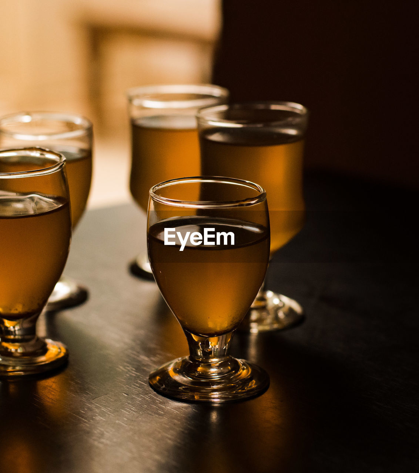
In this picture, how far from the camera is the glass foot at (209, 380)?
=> 53.7 cm
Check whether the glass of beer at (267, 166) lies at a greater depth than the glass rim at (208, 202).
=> yep
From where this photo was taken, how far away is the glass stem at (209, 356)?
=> 54.5 cm
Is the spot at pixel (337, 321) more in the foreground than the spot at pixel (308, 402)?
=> nope
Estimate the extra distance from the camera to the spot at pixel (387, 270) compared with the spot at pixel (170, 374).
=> 16.0 cm
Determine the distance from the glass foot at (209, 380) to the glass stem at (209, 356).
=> 1.4 cm
